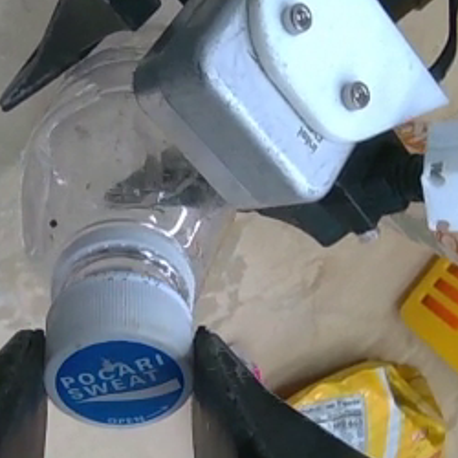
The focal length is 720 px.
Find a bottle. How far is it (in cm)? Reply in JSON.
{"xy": [125, 224], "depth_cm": 14.7}
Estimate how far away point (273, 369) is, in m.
0.516
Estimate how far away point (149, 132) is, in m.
0.174
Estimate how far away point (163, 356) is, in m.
0.133
